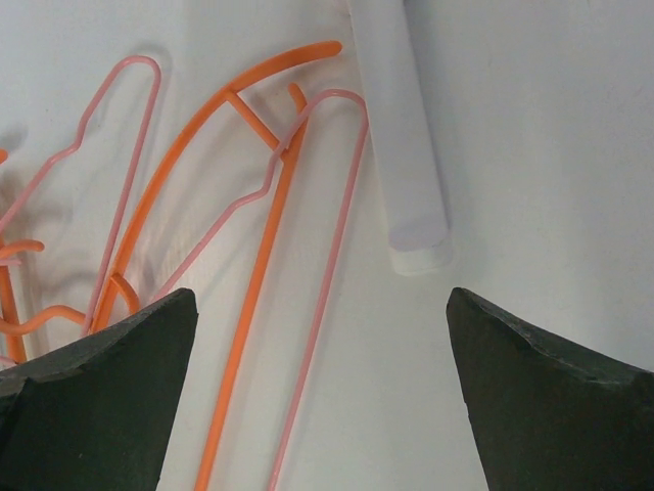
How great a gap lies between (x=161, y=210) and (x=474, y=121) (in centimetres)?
19.6

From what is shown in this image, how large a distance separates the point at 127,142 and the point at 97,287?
0.100 meters

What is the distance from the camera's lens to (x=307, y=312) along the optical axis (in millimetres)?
247

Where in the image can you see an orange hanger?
[260,256]

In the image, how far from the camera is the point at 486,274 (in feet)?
0.738

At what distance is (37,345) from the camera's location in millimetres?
291

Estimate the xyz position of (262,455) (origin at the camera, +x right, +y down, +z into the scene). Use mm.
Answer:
(-36, 116, 242)

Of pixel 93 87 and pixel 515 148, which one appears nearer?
pixel 515 148

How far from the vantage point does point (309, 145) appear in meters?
0.262

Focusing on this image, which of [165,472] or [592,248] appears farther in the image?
[165,472]

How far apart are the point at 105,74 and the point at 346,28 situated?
6.95 inches

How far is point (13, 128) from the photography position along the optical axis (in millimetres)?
329

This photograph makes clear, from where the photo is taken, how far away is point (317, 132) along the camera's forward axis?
262mm

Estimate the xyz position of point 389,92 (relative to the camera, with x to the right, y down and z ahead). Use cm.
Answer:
(3.3, -8.1, 23.5)

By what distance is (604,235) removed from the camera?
0.700ft

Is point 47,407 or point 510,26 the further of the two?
point 510,26

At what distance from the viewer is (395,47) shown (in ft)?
0.782
